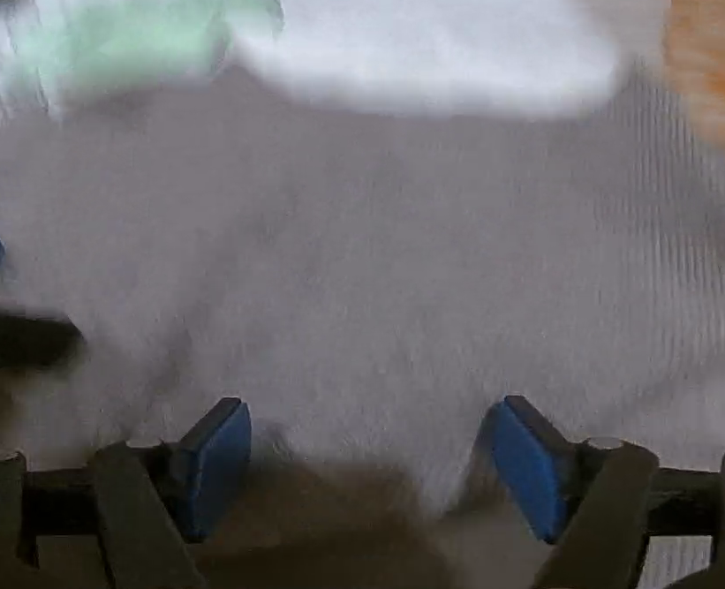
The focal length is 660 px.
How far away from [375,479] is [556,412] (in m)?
0.05

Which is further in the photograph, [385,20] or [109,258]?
[385,20]

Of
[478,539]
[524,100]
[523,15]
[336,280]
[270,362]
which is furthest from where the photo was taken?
[523,15]

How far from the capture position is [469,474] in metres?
0.15

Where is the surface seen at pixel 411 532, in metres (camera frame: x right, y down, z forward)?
(0.011, 0.054, 0.142)

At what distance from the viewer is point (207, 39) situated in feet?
1.30

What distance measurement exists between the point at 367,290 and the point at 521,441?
3.68 inches

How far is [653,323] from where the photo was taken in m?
0.18

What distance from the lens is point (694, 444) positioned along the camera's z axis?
0.15 metres

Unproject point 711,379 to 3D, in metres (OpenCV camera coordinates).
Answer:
(0.097, 0.025, 0.165)

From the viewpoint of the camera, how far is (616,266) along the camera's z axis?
0.20 meters

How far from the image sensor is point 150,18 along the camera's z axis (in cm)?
48.2

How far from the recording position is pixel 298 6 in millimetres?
447

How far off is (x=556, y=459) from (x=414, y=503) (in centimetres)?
5.6

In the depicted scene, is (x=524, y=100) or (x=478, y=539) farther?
(x=524, y=100)

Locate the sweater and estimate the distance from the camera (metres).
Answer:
[453,284], 0.198 metres

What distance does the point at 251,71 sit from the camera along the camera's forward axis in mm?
309

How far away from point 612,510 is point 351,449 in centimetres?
9.1
